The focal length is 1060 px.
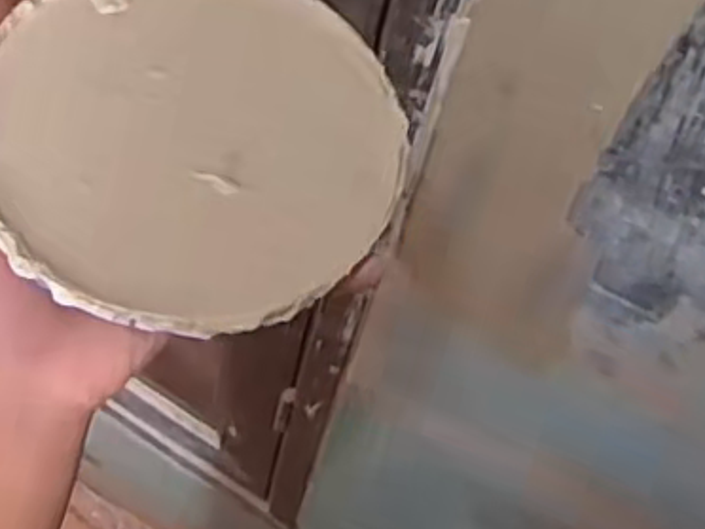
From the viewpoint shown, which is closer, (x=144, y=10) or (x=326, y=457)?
(x=144, y=10)

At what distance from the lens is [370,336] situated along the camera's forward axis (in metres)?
0.78

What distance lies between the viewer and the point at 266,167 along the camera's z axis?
354 mm

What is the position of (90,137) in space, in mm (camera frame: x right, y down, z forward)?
(-88, -43, 348)

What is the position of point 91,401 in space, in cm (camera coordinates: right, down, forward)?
(-9.0, 4.8, 36.2)

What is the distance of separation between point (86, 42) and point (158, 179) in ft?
0.21

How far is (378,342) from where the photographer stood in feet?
2.57

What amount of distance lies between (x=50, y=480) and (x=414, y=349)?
0.40m

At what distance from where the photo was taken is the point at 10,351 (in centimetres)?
33.2

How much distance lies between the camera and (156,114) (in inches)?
14.08

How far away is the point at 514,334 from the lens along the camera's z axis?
665 millimetres

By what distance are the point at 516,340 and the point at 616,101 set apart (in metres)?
0.21

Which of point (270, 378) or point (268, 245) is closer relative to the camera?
point (268, 245)

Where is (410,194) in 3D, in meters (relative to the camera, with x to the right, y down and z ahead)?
(0.033, -0.042, 0.633)

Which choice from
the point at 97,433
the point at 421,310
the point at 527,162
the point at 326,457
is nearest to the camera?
the point at 527,162

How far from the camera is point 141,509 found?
1527mm

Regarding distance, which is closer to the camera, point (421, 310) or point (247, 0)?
point (247, 0)

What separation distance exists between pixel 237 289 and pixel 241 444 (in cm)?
82.9

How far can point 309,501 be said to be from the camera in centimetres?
109.9

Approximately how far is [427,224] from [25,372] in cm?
34.3

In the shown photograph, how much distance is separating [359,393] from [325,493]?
8.72 inches

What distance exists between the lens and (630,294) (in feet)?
1.95

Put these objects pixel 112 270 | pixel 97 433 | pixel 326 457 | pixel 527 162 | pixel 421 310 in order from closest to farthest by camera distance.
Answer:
1. pixel 112 270
2. pixel 527 162
3. pixel 421 310
4. pixel 326 457
5. pixel 97 433
